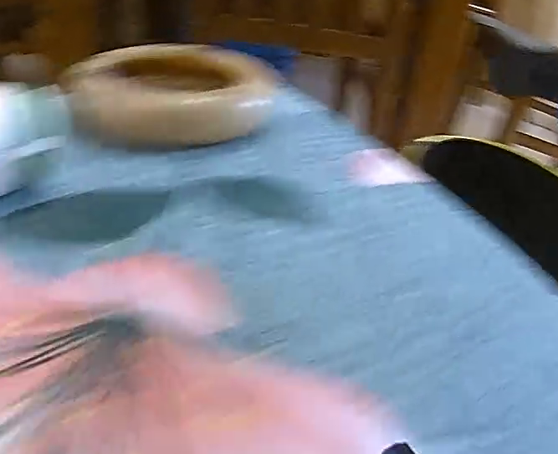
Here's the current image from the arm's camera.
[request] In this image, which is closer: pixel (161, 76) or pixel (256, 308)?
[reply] Pixel (256, 308).
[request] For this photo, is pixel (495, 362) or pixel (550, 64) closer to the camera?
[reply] Pixel (550, 64).
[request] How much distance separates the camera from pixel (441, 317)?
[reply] About 22.5 centimetres.
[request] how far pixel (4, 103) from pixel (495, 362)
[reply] About 24.9 centimetres.
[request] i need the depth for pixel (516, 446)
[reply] About 17.5 centimetres.
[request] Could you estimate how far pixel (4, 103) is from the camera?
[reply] About 20.9 centimetres.
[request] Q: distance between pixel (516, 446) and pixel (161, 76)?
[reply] About 33.3 centimetres.
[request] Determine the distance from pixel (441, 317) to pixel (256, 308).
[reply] About 8.6 centimetres.
